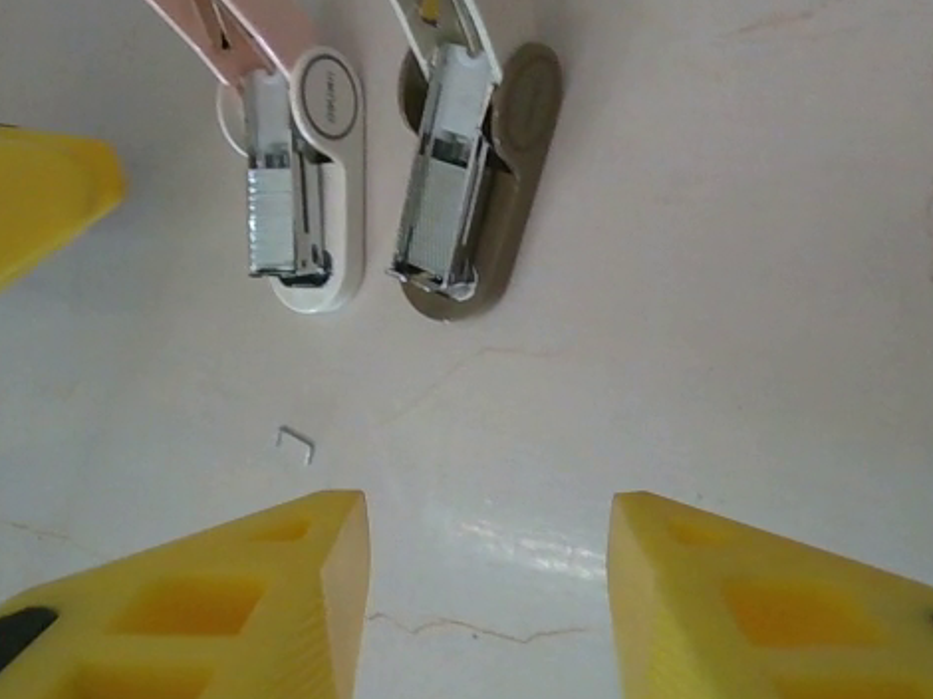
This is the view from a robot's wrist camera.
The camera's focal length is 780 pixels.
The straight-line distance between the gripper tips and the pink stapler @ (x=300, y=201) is 12 centimeters.
